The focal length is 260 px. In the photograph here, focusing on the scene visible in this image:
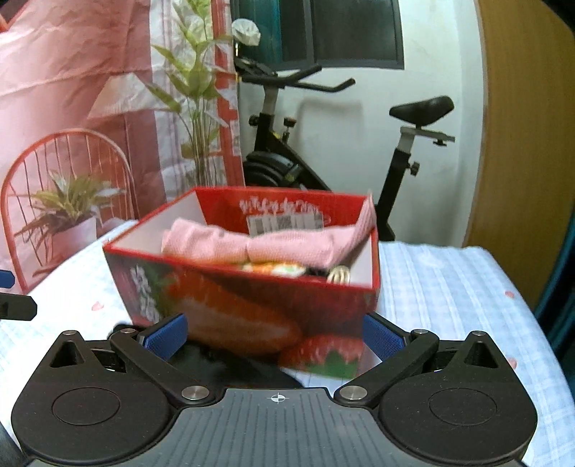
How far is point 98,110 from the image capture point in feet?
1.679

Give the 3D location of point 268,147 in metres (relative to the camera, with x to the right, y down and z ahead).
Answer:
(-0.025, -0.438, 1.083)

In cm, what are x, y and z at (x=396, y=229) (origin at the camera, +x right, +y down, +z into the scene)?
(59.5, -10.4, 120.9)

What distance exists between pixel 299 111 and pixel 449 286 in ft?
3.745

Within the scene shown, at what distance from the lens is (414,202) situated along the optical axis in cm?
111.2

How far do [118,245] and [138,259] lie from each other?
0.220 ft

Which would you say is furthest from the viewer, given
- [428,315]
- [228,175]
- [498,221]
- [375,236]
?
[228,175]

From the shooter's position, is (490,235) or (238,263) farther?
(490,235)

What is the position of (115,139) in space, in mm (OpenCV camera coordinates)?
(-429, -301, 590)

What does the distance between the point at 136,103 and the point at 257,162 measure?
605mm

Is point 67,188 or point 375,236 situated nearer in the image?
point 375,236

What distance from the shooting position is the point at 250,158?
112.8 cm

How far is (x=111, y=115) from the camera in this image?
0.551 m

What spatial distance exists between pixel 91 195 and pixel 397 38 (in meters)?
1.419

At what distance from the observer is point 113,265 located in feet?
0.906

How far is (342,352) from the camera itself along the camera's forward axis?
230mm

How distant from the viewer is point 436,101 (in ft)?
2.019

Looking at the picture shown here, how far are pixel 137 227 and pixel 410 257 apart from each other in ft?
1.505

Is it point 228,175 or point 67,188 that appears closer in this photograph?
point 67,188

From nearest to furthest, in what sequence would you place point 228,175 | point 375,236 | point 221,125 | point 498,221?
point 375,236
point 498,221
point 221,125
point 228,175

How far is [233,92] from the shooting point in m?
0.898

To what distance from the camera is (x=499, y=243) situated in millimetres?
492

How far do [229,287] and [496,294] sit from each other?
0.420 meters
